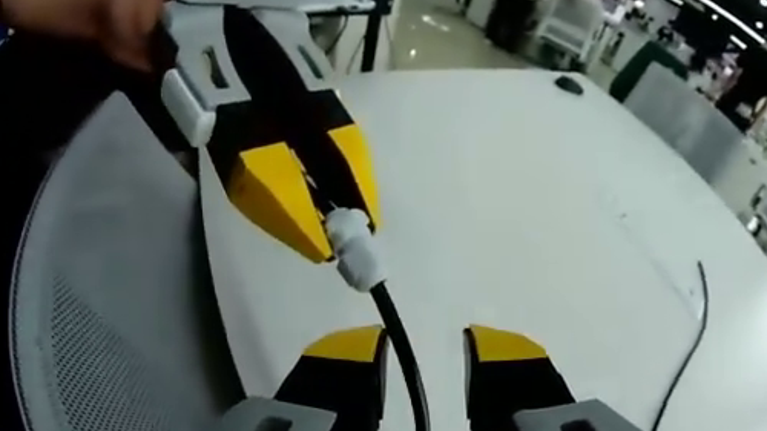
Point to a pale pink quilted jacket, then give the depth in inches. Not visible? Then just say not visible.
not visible
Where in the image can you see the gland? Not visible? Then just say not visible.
[348, 246]
